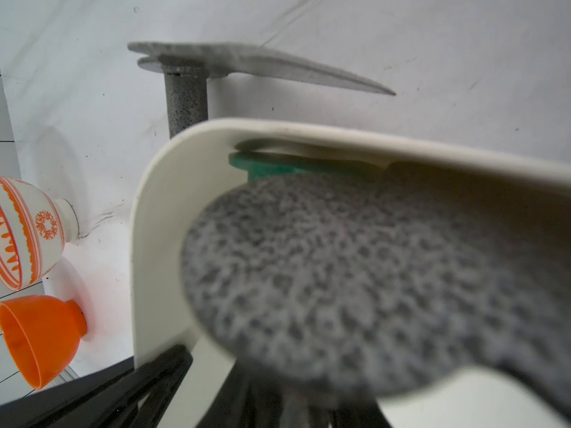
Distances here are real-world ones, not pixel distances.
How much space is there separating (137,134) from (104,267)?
0.542 feet

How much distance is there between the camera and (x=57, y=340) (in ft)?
0.988

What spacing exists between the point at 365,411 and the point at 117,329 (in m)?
0.338

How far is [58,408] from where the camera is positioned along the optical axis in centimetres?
9.9

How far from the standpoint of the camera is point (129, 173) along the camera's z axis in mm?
224

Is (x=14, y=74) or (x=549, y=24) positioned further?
(x=14, y=74)

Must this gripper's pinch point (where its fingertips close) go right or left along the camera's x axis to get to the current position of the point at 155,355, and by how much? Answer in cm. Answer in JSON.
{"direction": "left", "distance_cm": 6.8}

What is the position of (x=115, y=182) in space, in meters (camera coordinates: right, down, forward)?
(-0.162, -0.028, 0.237)

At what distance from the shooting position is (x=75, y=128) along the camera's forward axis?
0.252 meters

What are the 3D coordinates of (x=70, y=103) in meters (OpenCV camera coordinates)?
(-0.214, -0.103, 0.247)

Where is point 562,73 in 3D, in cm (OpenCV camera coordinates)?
(10.0, -4.7, 8.3)

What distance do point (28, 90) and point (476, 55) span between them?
1.378ft

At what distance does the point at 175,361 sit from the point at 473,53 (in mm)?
187

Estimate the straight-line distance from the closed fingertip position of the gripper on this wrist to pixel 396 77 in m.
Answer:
0.119

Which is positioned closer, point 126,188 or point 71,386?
point 71,386

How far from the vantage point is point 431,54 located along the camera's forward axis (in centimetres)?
10.0

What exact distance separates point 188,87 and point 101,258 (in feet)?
0.797

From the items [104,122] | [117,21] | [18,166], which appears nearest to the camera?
[117,21]

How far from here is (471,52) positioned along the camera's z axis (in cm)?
9.3

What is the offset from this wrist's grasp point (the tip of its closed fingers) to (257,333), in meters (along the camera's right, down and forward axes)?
(-0.011, -0.024, -0.038)

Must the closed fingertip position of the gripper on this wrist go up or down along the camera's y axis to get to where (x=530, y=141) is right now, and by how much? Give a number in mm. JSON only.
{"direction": "up", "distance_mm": 77}

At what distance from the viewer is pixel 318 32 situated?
120mm

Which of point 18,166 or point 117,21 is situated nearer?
point 117,21

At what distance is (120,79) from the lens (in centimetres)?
20.2

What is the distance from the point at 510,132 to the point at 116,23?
26.4 cm

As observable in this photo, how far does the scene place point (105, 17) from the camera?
19.5cm

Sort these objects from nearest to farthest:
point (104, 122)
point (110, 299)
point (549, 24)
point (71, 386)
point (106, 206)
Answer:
point (549, 24) → point (71, 386) → point (104, 122) → point (106, 206) → point (110, 299)
